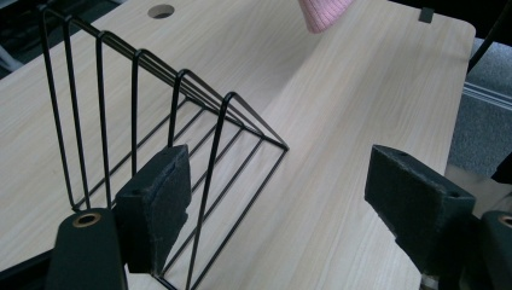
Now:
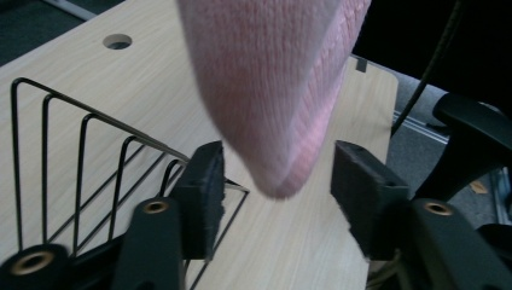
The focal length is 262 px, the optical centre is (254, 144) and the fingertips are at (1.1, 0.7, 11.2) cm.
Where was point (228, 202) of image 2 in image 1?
[263, 162]
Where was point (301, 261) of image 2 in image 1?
[346, 223]
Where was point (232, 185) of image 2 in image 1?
[270, 142]
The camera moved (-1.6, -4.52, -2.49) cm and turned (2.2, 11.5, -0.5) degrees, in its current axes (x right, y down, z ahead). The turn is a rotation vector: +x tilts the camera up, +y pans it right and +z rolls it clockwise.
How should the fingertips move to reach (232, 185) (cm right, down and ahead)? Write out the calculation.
Match in image 1: (270, 142)
Lens distortion: small
Corrected for the turn = (270, 142) rotated by (-2.2, -11.5, 0.5) degrees = (217, 152)
Shift in y = 152 − 185 = -33 px
Pixels from centre = 152 − 144 = 8 px
Depth = (focal length × move down − pixels from centre × move ahead) / shift = (262 × (-4.52) − 8 × (-2.49)) / (-33) = (-1184.24 − (-19.92)) / (-33) = -1164.32 / (-33) = 35.3 cm
Right of the camera = (x − centre x) × depth / focal length = (232 − 254) × 35.3 / 262 = -3.0 cm
Down from the camera = (y − centre y) × depth / focal length = (185 − 144) × 35.3 / 262 = 5.5 cm
From the fingertips = (right, down, depth) − fingertips = (-3.0, 5.5, 35.3) − (1.1, 0.7, 11.2) = (-4.1, 4.8, 24.1) cm
Is that point where the fingertips would close? no
